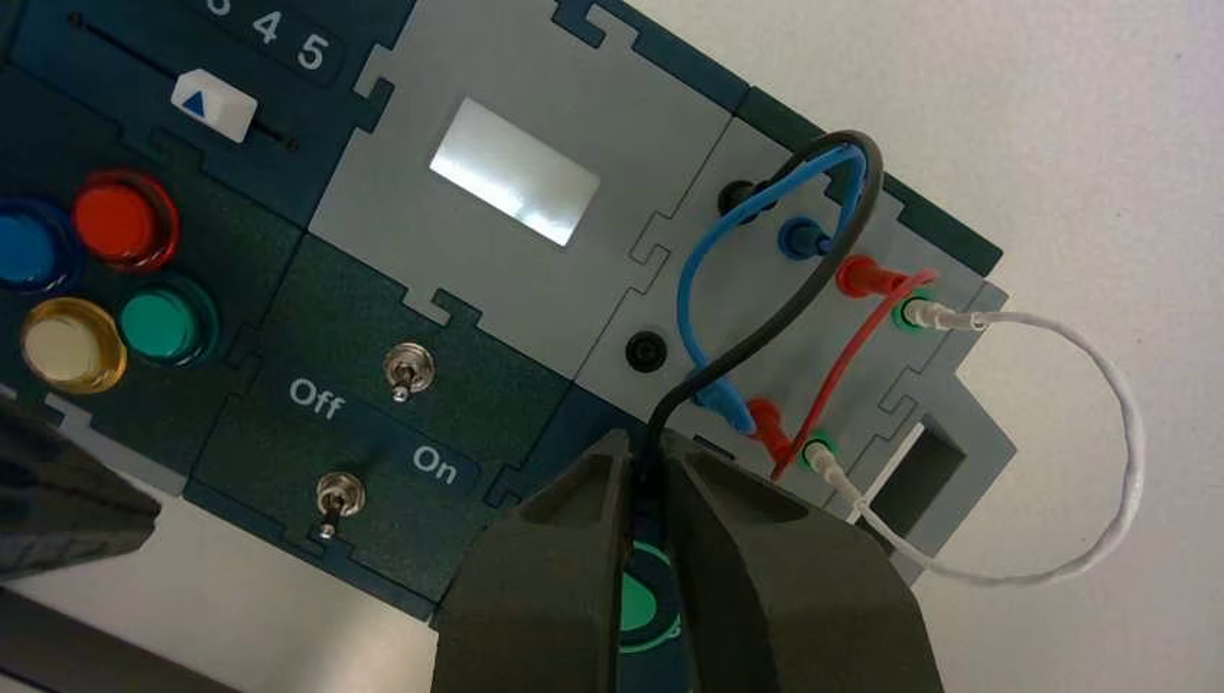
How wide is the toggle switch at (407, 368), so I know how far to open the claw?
About 1.7 cm
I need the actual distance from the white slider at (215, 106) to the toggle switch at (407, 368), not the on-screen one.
About 9.4 cm
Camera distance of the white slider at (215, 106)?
About 17.5 cm
